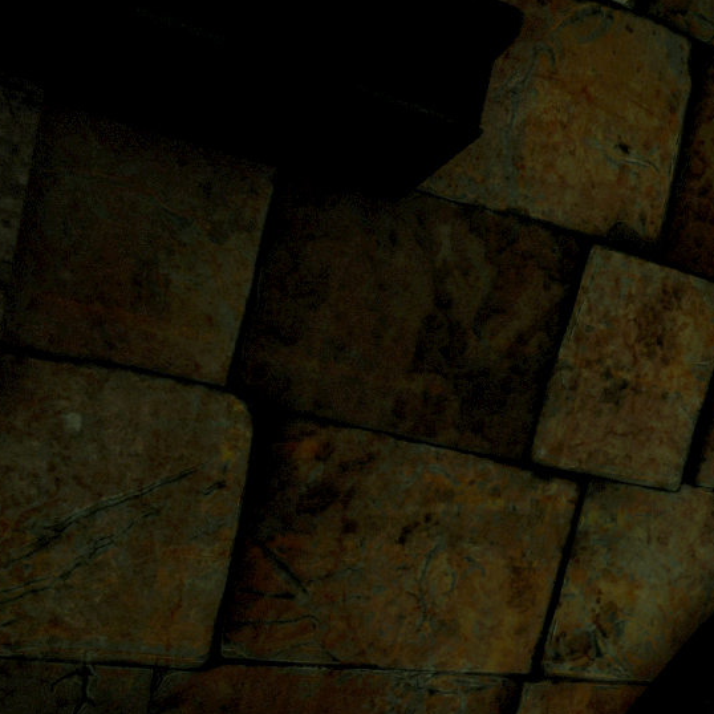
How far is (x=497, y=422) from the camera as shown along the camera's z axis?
4.10 ft

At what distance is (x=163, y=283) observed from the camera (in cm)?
100

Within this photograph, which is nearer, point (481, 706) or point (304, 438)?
point (304, 438)

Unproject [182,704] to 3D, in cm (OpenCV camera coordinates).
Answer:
(-46, 91, 110)

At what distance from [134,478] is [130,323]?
38 cm

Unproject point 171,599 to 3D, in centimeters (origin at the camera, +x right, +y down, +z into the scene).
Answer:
(-47, 62, 107)

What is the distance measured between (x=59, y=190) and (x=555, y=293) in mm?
1303

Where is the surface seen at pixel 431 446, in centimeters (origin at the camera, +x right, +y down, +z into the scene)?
(21, 25, 121)

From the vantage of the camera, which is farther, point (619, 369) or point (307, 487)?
point (619, 369)

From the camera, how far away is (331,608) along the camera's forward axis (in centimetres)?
118

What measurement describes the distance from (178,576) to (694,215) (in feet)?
5.98

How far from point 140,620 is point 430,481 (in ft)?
2.74

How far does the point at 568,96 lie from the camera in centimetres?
121

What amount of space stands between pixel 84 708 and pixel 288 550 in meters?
0.62

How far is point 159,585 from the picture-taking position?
3.47 ft

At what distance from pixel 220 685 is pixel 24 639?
495 mm

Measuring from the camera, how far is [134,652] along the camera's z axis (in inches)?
41.6

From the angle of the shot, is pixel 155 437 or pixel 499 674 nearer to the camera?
pixel 155 437

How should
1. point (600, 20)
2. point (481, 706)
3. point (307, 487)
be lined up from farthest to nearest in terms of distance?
point (481, 706) > point (600, 20) > point (307, 487)

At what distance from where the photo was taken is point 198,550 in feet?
3.52

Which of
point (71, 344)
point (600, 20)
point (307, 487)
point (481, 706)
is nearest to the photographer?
point (71, 344)

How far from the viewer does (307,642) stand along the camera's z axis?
1.17m

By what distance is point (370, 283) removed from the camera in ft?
3.69
